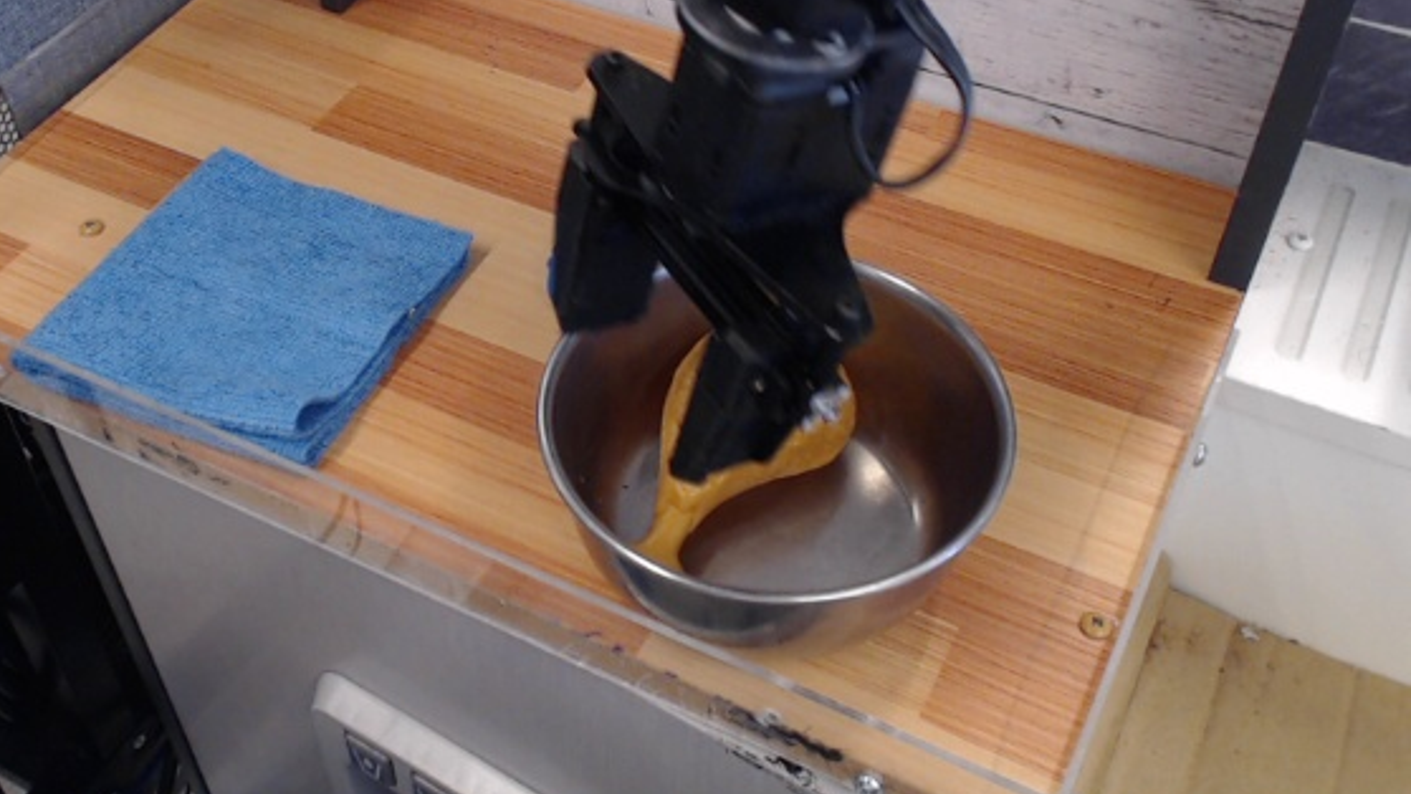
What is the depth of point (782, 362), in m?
0.33
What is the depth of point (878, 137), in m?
0.34
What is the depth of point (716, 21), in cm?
30.1
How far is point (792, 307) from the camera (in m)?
0.33
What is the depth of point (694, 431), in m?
0.35
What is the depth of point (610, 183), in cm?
36.4
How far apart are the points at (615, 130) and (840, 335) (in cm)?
8.6
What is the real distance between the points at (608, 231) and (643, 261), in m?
0.02
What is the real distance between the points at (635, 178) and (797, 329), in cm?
6.4
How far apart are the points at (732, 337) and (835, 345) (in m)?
0.02
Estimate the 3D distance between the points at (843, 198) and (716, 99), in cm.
4.4
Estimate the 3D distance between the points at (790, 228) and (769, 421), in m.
0.05
